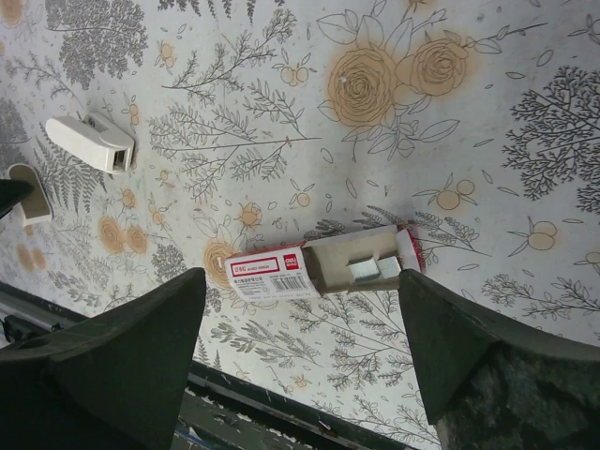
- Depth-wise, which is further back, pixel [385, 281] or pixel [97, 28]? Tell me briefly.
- Seen from the camera, of pixel [385, 281] and pixel [97, 28] the further one is pixel [97, 28].
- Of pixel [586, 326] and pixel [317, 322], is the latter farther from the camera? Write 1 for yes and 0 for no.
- 1
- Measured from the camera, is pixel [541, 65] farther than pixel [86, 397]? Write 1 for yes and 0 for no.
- 1
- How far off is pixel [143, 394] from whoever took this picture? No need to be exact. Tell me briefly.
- Along the camera's viewing axis, pixel [143, 394] is 9 cm out.
